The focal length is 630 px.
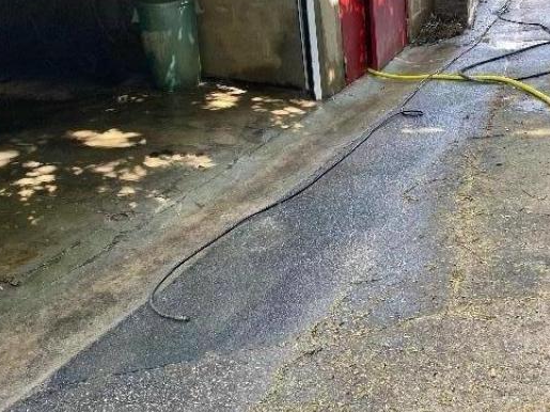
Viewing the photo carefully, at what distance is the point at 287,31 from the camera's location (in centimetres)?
681

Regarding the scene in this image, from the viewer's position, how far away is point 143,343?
3490 mm

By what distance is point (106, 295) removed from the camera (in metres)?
3.97

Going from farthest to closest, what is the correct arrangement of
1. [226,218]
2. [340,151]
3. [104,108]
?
[104,108] → [340,151] → [226,218]

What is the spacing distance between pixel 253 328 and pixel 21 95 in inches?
236

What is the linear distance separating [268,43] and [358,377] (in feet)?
16.0

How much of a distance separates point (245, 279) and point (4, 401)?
1.50m

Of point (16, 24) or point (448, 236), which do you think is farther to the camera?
point (16, 24)

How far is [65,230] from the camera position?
4.72 metres

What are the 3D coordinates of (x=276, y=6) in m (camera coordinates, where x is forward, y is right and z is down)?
(6.79, 0.01, -2.16)

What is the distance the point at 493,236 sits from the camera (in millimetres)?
3990

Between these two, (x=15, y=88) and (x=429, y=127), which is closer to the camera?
(x=429, y=127)

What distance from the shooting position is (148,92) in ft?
25.2

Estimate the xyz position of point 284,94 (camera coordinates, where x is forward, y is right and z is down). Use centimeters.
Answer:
(711, 11, -126)

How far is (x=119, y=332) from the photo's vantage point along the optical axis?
361 cm

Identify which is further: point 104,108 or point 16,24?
point 16,24

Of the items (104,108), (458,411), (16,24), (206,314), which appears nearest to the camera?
(458,411)

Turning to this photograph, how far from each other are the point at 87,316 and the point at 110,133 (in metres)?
3.08

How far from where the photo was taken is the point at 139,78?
8.24m

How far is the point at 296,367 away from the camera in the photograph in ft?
10.3

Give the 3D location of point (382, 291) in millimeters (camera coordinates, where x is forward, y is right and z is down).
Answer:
(3629, 623, 496)

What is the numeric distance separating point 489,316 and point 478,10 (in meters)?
8.41

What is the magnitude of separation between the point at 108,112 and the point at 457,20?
5315mm
